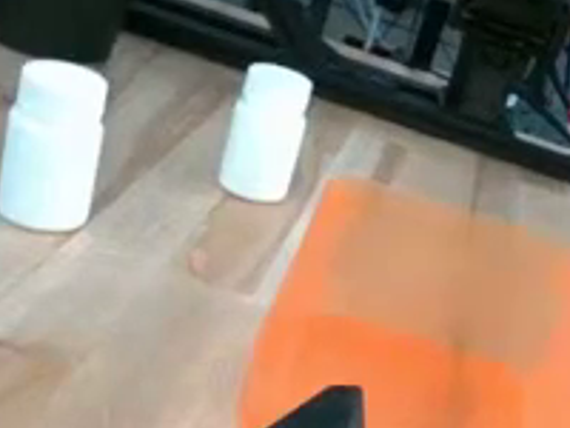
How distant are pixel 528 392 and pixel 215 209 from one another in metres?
0.20

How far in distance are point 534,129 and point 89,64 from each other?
13.60 inches

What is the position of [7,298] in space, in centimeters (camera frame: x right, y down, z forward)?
(-10.9, 3.5, 40.1)

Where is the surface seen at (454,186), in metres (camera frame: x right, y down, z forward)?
(0.121, -0.019, 0.646)

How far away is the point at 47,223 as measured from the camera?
455mm

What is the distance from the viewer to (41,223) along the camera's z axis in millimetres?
454

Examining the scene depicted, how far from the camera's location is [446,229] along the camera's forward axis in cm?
40.5

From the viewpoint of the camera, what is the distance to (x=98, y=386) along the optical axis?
36.1 centimetres

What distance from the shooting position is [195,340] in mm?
402

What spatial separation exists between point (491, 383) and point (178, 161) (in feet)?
0.79

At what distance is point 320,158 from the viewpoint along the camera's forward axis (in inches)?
24.96

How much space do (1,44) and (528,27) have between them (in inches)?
14.35

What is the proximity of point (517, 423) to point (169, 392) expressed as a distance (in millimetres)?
150

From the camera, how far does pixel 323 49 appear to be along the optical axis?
0.76m

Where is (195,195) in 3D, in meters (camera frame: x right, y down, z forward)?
(-0.046, -0.009, 0.531)

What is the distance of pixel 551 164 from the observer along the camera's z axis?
28.36 inches

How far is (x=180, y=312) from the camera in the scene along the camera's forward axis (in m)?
0.42
